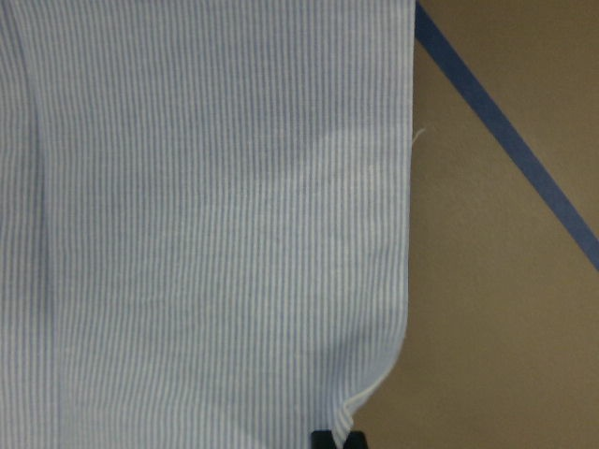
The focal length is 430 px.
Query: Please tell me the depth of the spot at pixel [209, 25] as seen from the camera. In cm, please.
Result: 18.6 cm
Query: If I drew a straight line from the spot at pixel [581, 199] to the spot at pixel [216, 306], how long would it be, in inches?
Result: 7.6 in
